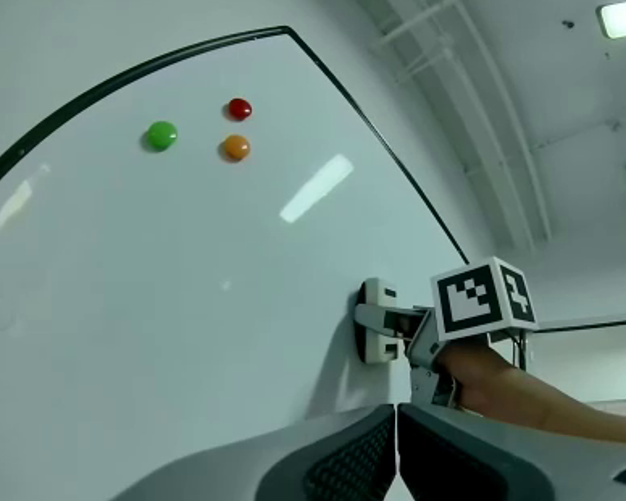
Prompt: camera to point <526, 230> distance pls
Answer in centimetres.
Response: 171.1 cm

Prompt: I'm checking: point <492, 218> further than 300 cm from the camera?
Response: nope

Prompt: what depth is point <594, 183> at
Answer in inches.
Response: 52.2 in

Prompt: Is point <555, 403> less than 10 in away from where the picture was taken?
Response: yep

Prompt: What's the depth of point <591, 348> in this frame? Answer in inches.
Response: 45.9 in

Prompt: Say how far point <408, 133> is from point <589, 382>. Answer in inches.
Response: 128.8 in

